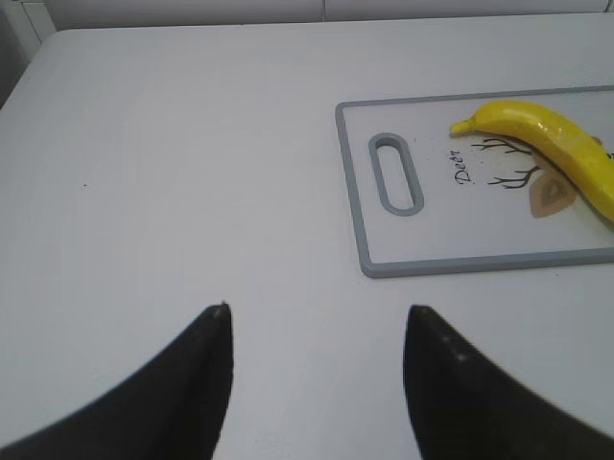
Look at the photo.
How far sideways must you move the gripper to be aligned with the banana at pixel x=552, y=144 (inches)? Tell me briefly.
Answer:
About 8.9 inches to the right, I think.
Relative to where the hand is now, is the board at pixel x=350, y=183 left or right? Tell me briefly.
Answer:
My answer: right.
How far forward of the tool tip is the board at pixel x=350, y=183, along the tool axis (inches)? Tell me briefly.
Answer:
13.4 inches forward.
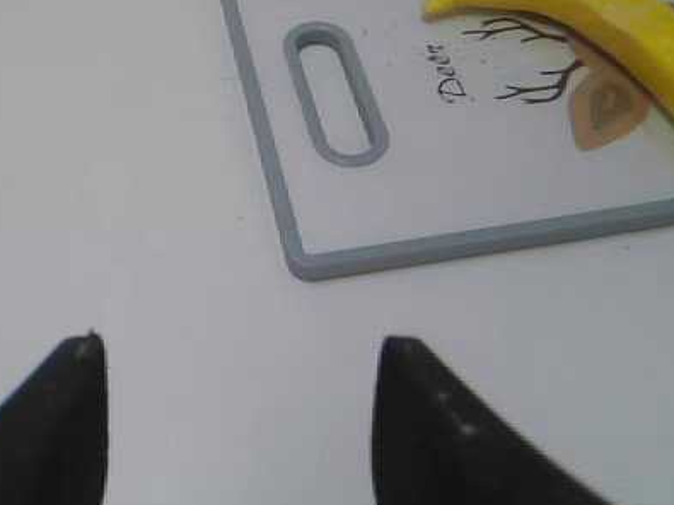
How far sideways must you move the gripper to be aligned with the board at pixel x=263, y=118 (inches)? Tell me briefly.
Answer:
About 0.7 inches to the right, I think.
How far forward of the tool tip is the board at pixel x=263, y=118, along the tool axis (inches)? Tell me briefly.
Answer:
13.3 inches forward.
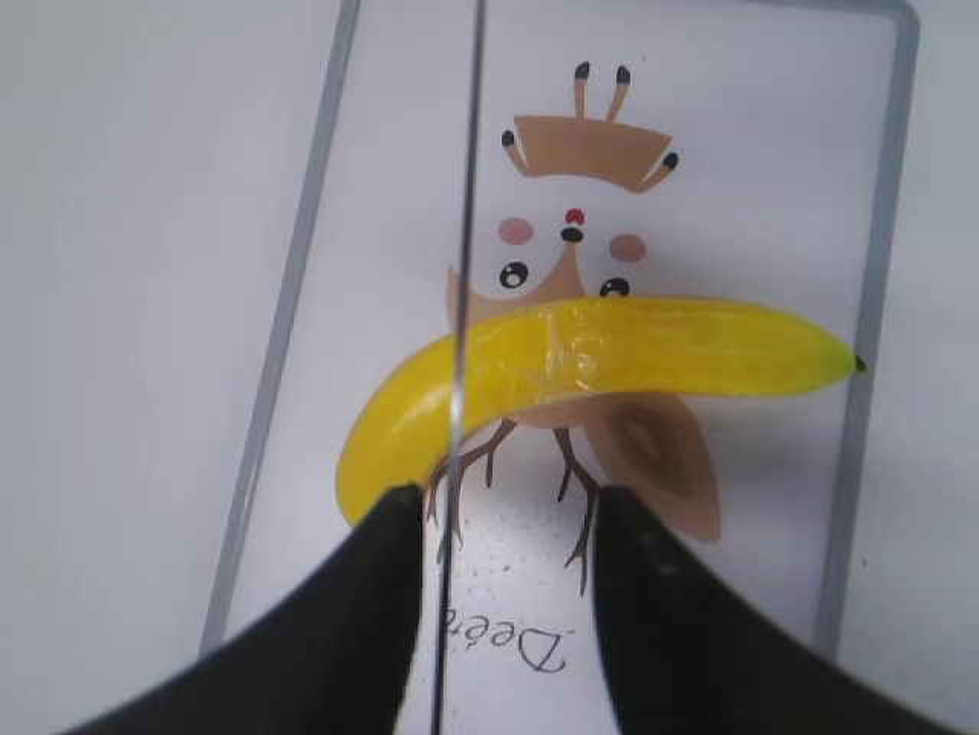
How far sideways must you move the gripper to be aligned with the thin blade at pixel x=467, y=231 (inches)? Tell me briefly.
Answer:
About 0.5 inches to the left, I think.
How far forward of the tool tip is the thin blade at pixel x=467, y=231, along the tool axis (inches)? Tell me briefly.
Answer:
7.3 inches forward.
